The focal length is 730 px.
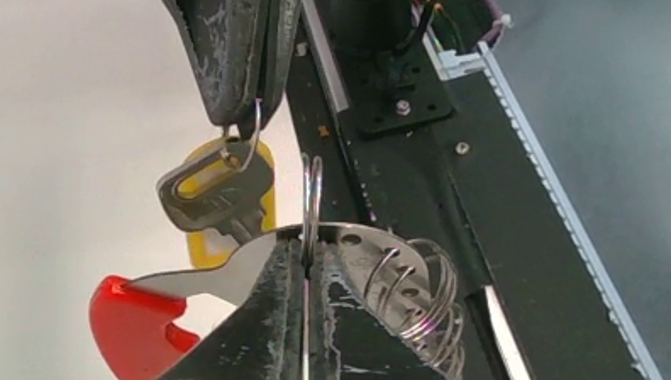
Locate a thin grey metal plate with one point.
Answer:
(377, 265)

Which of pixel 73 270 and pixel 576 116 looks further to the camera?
pixel 576 116

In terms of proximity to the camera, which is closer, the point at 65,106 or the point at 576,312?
the point at 576,312

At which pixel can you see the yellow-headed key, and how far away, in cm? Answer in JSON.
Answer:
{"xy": [217, 189], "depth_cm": 15.3}

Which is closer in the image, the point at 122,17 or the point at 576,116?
the point at 576,116

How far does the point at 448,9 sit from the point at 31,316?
394mm

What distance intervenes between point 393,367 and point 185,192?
81 millimetres

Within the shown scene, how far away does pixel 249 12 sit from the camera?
14.1 cm

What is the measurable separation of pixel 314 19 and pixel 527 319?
306 mm

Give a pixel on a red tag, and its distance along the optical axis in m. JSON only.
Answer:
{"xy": [136, 324], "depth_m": 0.172}

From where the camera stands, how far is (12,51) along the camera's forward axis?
2.048 feet

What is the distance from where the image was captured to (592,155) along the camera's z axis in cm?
50.2

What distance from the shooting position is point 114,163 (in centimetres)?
53.9

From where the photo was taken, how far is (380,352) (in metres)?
0.090

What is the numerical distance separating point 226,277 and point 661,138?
0.429m

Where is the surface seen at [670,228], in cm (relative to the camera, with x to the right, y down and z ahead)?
(21.0, 2.4, 46.3)

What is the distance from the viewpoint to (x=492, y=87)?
21.50 inches

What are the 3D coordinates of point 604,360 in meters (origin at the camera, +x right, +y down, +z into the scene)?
(0.151, 0.095, 0.415)

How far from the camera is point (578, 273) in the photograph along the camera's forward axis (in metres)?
0.448

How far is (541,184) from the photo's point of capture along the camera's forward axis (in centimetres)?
48.9
